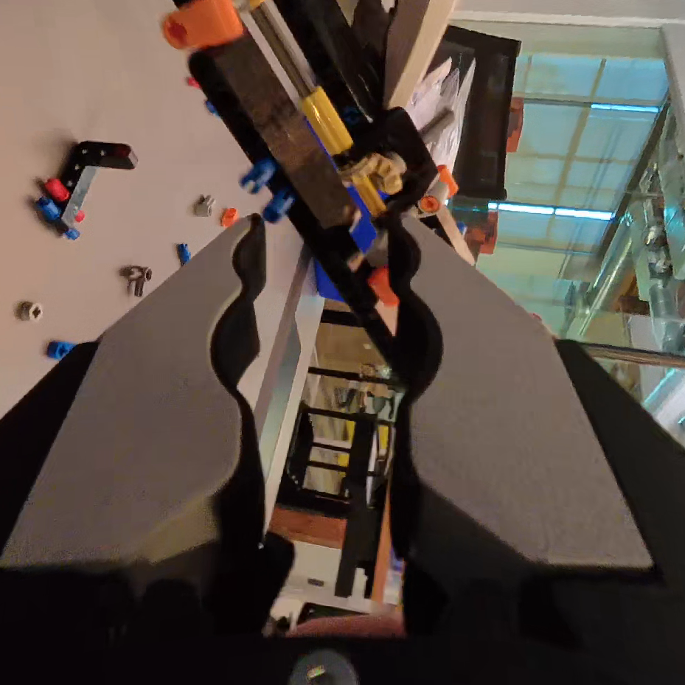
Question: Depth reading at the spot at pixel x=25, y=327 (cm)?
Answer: 22.0 cm

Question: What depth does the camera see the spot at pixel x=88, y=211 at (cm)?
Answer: 24.6 cm

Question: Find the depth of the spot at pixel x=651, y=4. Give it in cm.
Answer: 460.6 cm

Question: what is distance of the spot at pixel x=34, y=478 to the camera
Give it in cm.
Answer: 7.3 cm

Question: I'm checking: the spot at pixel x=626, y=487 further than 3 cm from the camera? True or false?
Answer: true

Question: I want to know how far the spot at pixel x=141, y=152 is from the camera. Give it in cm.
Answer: 27.9 cm

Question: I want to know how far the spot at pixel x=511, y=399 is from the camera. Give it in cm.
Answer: 8.5 cm

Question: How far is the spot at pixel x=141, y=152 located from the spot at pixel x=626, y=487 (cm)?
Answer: 26.9 cm

